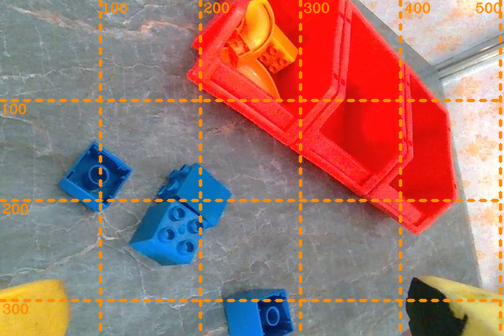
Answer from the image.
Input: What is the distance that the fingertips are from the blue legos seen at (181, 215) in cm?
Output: around 14.1 centimetres
